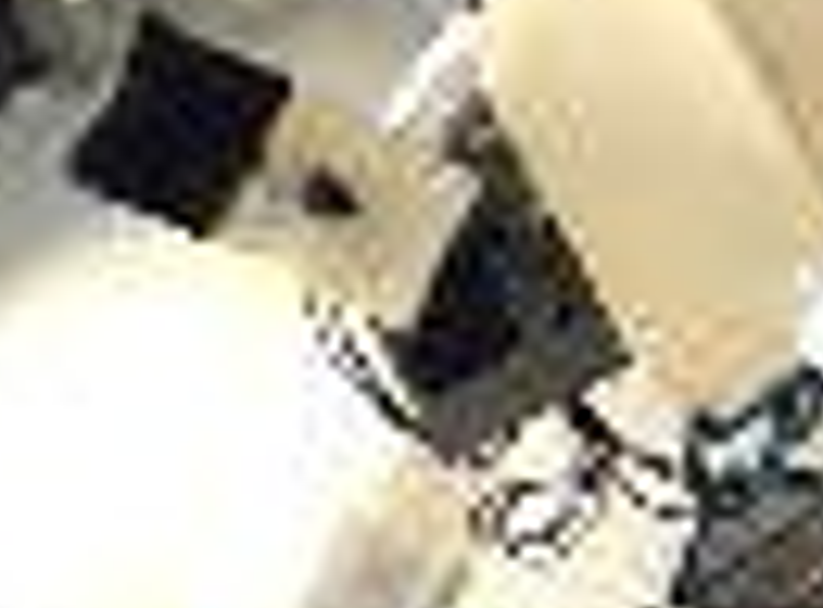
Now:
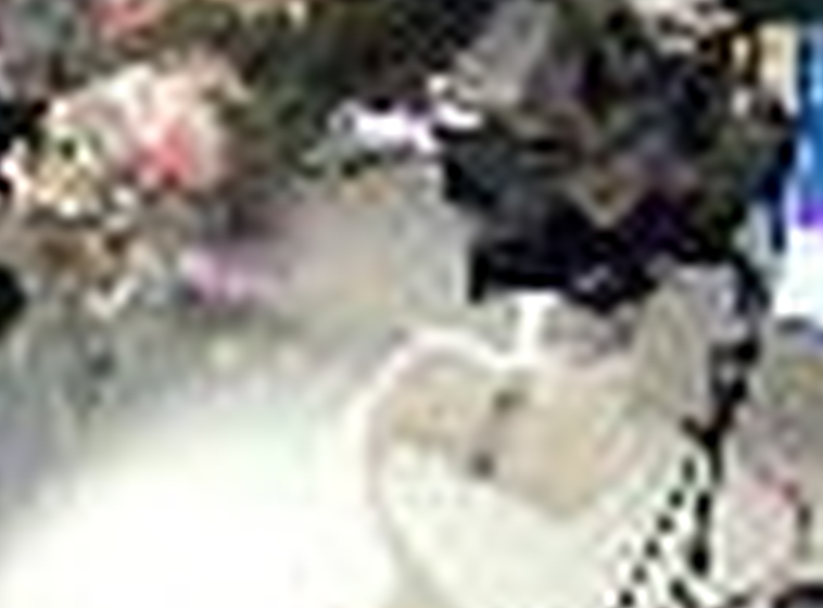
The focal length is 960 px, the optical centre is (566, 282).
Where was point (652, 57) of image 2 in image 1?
moved
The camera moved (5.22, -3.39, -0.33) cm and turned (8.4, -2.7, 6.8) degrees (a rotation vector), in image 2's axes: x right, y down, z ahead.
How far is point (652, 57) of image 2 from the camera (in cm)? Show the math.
Match in image 1: it moved, so can't triangulate
Estimated depth ≈ 33.3 cm
